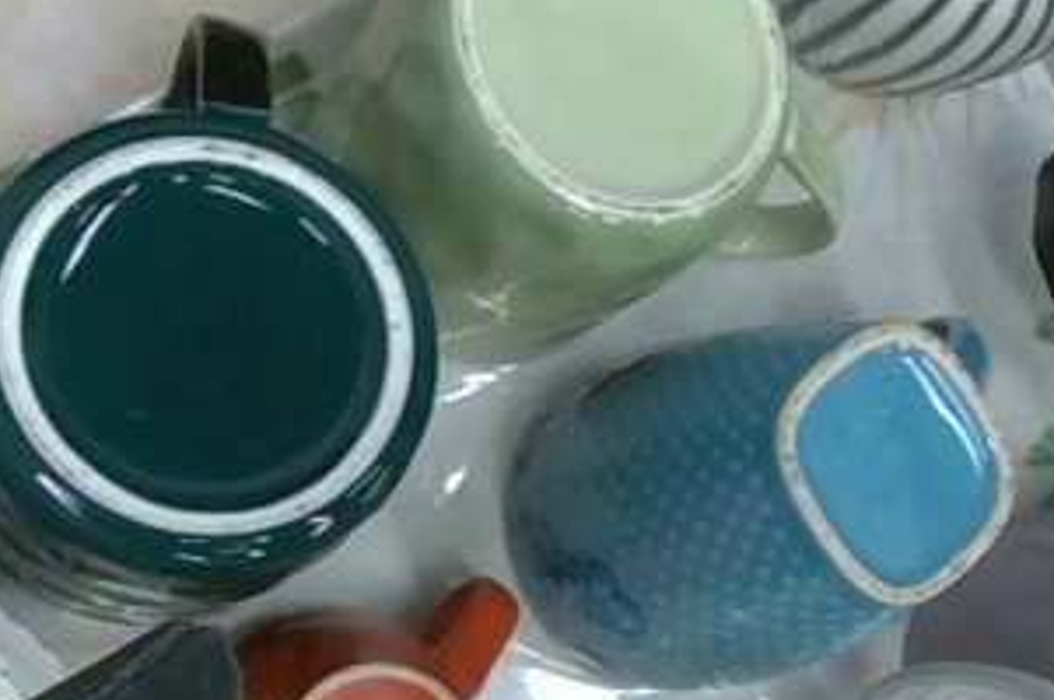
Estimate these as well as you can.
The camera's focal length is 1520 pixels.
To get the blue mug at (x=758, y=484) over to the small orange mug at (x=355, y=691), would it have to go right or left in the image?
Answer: left
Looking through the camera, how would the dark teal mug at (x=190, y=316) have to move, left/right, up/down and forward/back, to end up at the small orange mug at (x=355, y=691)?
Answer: 2.2 cm to the right, 6.8 cm down and 3.2 cm forward
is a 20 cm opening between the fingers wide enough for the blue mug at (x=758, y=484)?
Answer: yes
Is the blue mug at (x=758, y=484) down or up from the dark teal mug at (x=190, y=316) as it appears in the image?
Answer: down
